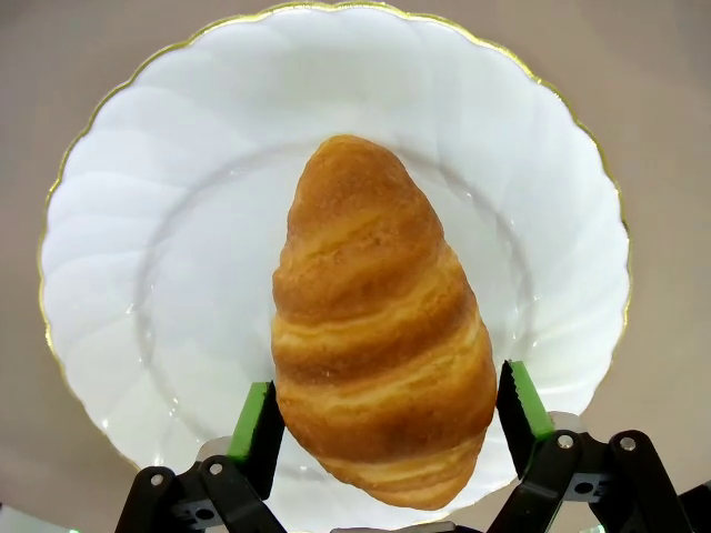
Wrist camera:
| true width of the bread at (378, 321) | 2.4 inches |
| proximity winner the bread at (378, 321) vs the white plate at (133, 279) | The bread |
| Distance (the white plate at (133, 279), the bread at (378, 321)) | 3.3 inches |
